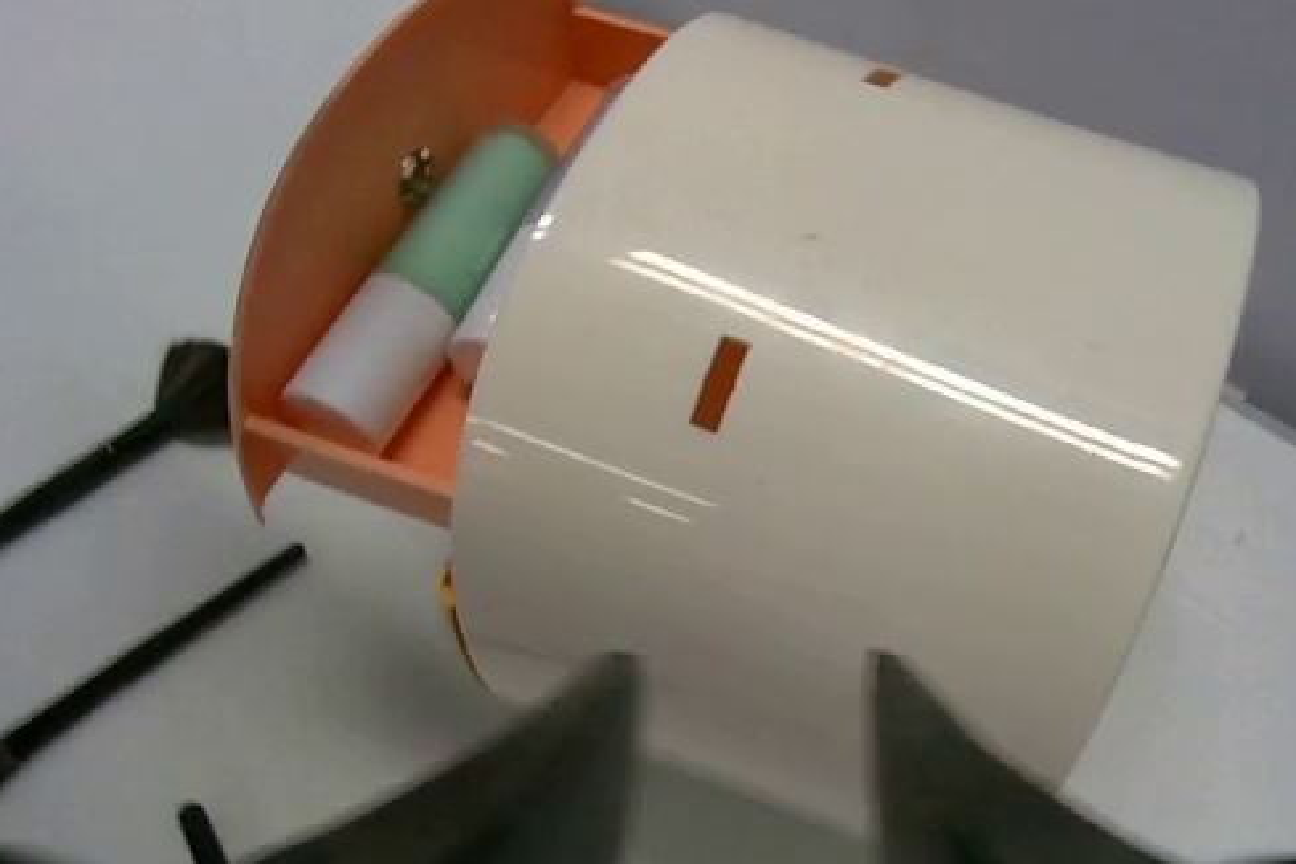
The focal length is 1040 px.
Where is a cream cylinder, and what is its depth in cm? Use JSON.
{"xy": [852, 377], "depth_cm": 23.6}
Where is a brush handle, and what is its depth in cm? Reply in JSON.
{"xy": [139, 441], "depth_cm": 50.4}
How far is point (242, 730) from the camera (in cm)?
44.4
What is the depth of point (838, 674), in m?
0.251
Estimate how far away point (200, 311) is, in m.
0.551
